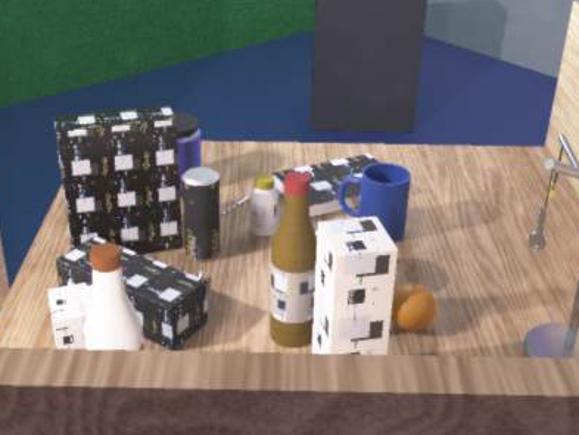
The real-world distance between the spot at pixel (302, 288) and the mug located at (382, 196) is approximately 28.9 centimetres.
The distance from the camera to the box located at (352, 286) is 90.3 centimetres.
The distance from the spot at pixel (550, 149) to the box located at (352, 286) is 85.1 centimetres.
